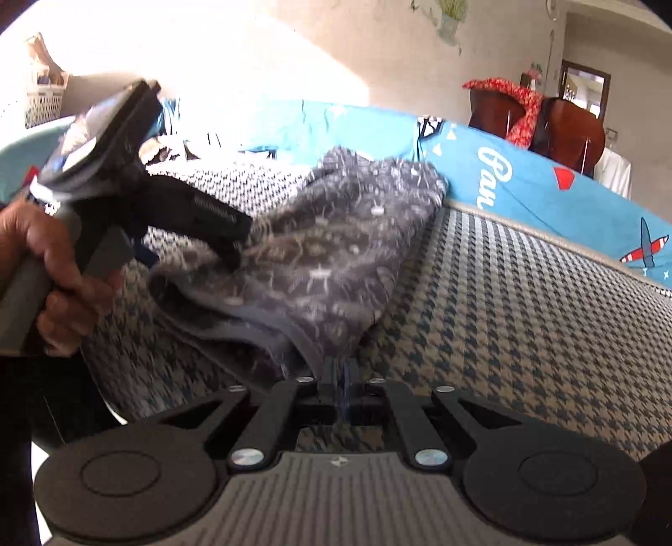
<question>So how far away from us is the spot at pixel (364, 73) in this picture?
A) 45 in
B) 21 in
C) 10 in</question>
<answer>A</answer>
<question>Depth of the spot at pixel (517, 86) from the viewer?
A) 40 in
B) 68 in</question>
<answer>A</answer>
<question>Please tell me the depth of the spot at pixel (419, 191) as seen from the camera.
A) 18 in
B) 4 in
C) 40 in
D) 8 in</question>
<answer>A</answer>
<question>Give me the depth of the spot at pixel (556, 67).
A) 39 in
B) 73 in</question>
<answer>B</answer>
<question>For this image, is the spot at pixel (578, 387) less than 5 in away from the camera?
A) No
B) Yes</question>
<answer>A</answer>
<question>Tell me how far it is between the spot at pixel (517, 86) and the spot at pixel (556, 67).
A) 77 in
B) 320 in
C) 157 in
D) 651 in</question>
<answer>A</answer>
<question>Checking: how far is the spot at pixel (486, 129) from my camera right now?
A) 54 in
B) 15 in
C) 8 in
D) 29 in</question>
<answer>A</answer>
